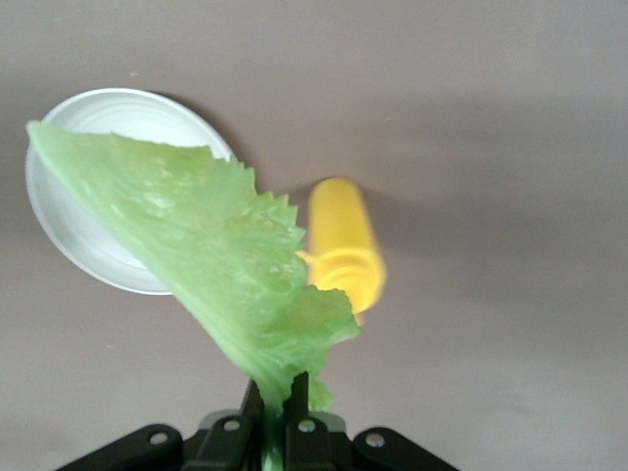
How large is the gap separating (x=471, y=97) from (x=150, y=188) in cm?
29.9

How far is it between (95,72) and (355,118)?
0.733 feet

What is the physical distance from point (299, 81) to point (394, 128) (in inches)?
3.52

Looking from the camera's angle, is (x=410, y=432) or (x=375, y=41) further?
(x=410, y=432)

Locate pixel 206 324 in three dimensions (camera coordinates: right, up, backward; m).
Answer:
(-0.034, -0.028, -0.129)

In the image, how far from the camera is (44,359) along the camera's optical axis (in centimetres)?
49.8

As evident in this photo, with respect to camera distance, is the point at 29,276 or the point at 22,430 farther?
the point at 22,430

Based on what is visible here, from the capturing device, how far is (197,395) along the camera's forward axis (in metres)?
0.513

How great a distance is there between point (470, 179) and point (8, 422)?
0.665 m

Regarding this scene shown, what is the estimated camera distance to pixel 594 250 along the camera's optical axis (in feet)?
1.309

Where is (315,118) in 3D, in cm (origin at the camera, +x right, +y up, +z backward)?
(0.1, 10.1, -35.7)

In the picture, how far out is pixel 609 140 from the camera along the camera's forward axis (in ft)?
1.160

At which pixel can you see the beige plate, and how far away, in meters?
(66, 217), 0.398 meters

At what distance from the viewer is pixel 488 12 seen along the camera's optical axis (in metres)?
0.317

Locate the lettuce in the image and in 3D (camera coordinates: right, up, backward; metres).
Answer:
(221,265), at (-0.029, -0.009, -0.129)

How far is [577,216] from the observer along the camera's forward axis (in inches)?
15.13

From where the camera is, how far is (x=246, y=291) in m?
0.130

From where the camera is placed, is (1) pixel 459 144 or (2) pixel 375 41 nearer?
(2) pixel 375 41

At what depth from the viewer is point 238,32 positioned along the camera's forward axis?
0.331 m
